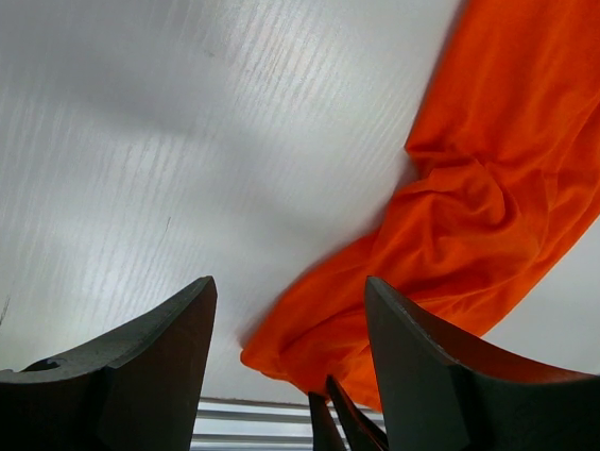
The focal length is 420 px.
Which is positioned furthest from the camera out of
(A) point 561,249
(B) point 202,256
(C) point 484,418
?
(A) point 561,249

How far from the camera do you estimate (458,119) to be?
0.735 ft

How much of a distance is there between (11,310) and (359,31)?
0.738ft

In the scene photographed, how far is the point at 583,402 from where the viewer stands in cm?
4.2

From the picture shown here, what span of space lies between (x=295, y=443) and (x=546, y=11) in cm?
36.8

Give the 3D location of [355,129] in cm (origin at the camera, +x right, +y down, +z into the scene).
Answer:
(2.7, -4.9, 21.7)

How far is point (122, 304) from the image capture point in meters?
0.232

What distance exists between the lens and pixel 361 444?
0.795 feet

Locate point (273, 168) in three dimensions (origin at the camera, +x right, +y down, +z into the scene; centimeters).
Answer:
(-1.6, -2.9, 21.5)

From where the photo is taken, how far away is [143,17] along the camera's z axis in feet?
0.531

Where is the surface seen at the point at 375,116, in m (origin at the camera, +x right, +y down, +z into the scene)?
(0.037, -0.056, 0.217)

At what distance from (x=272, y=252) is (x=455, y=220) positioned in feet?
0.358

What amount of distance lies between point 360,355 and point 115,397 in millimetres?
258

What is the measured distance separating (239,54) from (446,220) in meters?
0.148

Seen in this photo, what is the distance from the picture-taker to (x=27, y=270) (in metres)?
0.203

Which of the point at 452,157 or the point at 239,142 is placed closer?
the point at 239,142

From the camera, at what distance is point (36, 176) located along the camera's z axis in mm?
180

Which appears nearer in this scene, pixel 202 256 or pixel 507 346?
pixel 202 256

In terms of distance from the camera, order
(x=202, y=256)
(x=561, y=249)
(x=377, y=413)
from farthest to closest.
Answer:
(x=377, y=413)
(x=561, y=249)
(x=202, y=256)

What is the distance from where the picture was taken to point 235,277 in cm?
24.7

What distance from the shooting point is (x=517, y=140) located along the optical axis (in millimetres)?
237

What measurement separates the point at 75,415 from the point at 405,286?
24.0 cm

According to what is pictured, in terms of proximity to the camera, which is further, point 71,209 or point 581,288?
point 581,288
